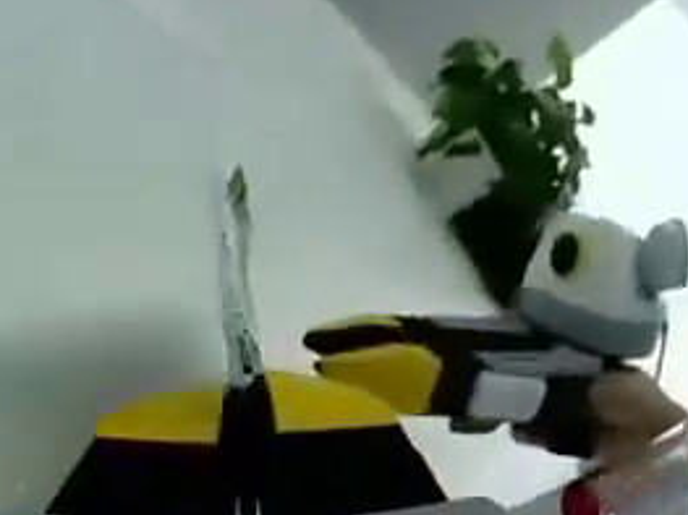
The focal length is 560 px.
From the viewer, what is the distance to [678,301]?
2.05 m

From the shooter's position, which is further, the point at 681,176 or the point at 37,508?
the point at 681,176

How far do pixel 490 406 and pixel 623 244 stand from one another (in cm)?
10.4

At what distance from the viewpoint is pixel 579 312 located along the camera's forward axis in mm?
263

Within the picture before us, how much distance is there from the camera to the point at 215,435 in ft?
0.28

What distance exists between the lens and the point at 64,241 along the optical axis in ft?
0.64

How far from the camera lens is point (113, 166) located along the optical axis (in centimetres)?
24.4

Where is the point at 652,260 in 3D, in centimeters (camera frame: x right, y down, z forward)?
(15.5, 1.1, 24.8)

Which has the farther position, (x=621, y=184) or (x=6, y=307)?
(x=621, y=184)

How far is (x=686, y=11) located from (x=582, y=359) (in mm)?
2559

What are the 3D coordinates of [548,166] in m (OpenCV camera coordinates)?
(0.342, -0.133, 0.871)

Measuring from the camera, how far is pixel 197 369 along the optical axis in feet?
0.76

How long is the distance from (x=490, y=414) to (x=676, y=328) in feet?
7.48

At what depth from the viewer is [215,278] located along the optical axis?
0.28 meters

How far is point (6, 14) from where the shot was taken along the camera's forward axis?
211 millimetres

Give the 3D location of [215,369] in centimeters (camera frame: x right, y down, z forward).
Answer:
(-5.5, 5.2, 24.3)

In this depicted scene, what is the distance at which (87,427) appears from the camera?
16.5 cm

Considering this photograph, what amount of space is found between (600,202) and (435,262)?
1.79m

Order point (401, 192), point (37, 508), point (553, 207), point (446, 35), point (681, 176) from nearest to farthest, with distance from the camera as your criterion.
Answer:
1. point (37, 508)
2. point (401, 192)
3. point (553, 207)
4. point (681, 176)
5. point (446, 35)

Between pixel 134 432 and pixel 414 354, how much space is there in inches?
6.18

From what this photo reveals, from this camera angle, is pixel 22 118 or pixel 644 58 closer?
pixel 22 118

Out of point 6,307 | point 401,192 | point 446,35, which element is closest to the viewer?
point 6,307

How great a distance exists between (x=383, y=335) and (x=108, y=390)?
0.420 ft
